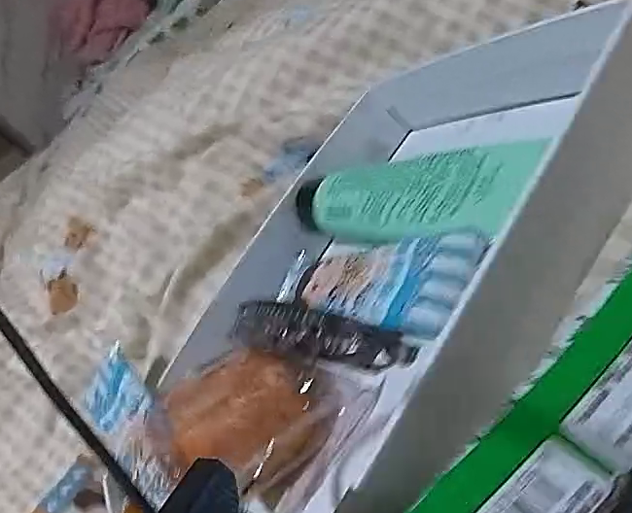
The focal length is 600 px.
Input: Along the viewing direction, how far away is the surface at (x=588, y=501)?
Output: That's 9.5 centimetres.
Input: What depth would a depth sensor at the camera report for the surface at (x=285, y=461)?
Output: 19.7 centimetres from the camera.
Input: Find the distance between the surface at (x=631, y=361) and the camera.
Output: Its depth is about 10.8 centimetres.
Input: Tell me how far into the scene the surface at (x=25, y=408) sits, measured from the camera.
Output: Around 39.2 centimetres.
